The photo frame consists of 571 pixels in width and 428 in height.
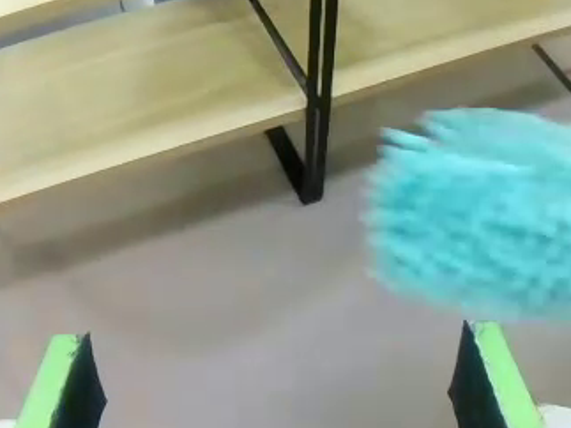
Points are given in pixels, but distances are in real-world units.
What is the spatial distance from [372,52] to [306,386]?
33.0 centimetres

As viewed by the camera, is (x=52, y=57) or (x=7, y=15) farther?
(x=52, y=57)

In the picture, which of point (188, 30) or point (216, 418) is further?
point (188, 30)

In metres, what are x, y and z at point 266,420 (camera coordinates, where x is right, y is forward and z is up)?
(-0.017, 0.586, -0.195)

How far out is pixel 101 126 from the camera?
1.836 feet

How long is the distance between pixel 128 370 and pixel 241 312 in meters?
0.128

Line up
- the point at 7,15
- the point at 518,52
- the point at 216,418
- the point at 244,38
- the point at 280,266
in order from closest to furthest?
the point at 7,15, the point at 216,418, the point at 244,38, the point at 280,266, the point at 518,52

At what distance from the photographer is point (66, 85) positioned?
1.925 feet

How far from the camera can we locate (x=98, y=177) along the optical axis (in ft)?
1.767

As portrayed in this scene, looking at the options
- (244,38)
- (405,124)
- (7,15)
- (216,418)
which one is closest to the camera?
(7,15)

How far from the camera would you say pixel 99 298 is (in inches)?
25.50

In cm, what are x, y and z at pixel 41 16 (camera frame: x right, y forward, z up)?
(-16.0, 38.7, 12.8)

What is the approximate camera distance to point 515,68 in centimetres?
82.8

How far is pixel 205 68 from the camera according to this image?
60.0 cm

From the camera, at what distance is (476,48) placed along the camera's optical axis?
618 mm

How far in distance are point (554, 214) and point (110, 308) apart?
19.03 inches

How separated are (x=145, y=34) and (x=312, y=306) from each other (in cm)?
32.4

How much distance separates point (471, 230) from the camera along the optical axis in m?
0.292

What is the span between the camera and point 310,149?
623mm

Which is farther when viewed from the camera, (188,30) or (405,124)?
(405,124)

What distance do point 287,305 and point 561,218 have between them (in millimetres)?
401

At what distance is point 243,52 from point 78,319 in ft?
1.046

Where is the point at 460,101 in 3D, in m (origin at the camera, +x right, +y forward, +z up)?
(0.225, 0.792, 0.141)
